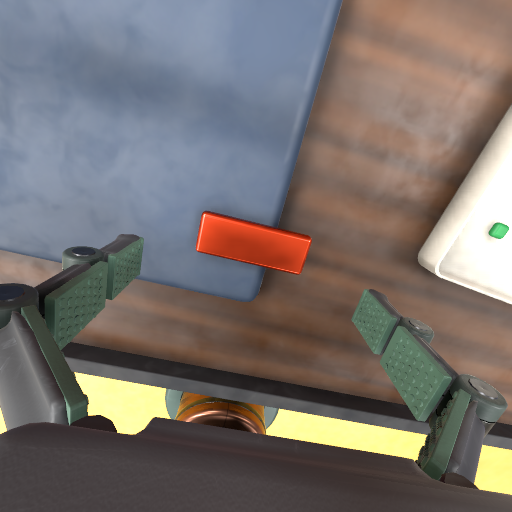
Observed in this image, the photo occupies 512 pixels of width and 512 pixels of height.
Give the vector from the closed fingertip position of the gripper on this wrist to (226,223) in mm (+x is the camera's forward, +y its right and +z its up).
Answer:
(61, -24, 43)

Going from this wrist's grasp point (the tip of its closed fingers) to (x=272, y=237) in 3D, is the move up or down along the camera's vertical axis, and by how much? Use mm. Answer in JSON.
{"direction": "up", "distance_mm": 32}

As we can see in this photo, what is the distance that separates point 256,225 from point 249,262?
0.035m

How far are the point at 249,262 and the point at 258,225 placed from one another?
0.114 ft

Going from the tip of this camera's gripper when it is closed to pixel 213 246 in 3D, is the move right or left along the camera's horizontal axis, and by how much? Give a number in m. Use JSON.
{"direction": "left", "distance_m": 0.036}

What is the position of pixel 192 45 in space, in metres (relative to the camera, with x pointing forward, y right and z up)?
(0.197, -0.046, 0.153)

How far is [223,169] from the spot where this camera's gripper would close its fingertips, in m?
0.109

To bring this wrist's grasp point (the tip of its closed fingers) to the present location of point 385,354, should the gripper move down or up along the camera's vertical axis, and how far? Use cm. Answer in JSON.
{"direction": "down", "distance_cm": 3.5}

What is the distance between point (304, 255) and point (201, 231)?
0.093 m

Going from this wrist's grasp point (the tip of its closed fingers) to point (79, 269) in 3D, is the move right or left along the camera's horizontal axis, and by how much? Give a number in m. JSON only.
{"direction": "left", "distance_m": 0.070}

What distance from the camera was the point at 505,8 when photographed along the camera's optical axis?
21.4cm

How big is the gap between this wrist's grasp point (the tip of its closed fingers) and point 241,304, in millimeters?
141

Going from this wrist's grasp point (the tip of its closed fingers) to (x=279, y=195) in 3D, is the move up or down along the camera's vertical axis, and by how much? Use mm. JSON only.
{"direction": "up", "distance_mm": 69}

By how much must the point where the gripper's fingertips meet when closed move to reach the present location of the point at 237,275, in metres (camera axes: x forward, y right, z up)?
(0.092, -0.017, -0.003)

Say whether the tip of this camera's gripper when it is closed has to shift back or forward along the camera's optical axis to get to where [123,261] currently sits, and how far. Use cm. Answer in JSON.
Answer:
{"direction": "back", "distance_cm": 3.4}

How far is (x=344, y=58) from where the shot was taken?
224 mm

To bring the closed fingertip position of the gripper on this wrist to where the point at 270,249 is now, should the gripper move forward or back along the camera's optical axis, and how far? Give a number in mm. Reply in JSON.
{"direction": "forward", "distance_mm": 70}

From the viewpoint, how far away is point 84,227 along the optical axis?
243 mm

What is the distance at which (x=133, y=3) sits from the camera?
0.617 feet

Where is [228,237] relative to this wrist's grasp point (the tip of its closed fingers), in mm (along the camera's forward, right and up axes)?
(66, -23, 32)
